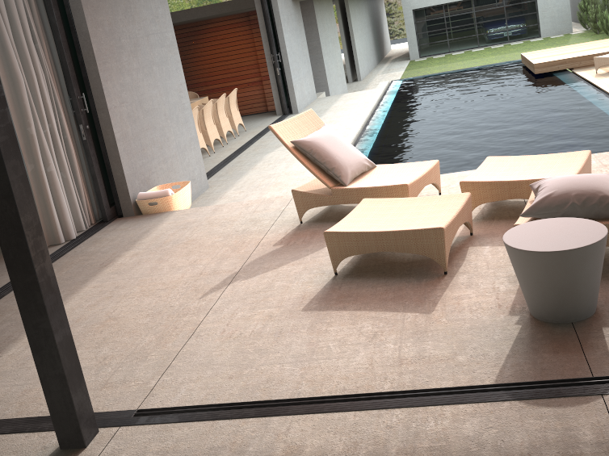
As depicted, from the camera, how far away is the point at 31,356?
421 centimetres

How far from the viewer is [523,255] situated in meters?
3.28

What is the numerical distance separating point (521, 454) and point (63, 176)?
17.5ft

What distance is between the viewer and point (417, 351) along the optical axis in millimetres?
3377

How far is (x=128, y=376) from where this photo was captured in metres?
3.71

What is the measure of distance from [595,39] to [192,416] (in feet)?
82.8

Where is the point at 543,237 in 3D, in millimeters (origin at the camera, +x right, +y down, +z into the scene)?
(1129, 44, 3366)

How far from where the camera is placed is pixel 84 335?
437 cm

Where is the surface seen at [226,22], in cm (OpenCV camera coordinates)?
(-212, -560, 1911)

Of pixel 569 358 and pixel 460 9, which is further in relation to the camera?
pixel 460 9

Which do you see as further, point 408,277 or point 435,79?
point 435,79

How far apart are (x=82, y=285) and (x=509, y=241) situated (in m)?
3.26

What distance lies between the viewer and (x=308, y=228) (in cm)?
565

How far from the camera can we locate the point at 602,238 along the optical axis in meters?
3.22

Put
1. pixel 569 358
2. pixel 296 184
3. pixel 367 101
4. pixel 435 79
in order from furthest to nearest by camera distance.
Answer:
pixel 435 79, pixel 367 101, pixel 296 184, pixel 569 358

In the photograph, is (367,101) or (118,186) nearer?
(118,186)

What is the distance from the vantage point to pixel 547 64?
13.6 metres

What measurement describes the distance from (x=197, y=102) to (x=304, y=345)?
10.2 m

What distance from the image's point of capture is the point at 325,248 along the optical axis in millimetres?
5074

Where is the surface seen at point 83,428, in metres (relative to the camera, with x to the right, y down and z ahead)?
(-0.93, 0.84, 3.08)

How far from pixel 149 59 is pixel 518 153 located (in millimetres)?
4295

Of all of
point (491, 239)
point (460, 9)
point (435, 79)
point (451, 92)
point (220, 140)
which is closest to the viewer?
point (491, 239)

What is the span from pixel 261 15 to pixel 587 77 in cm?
647
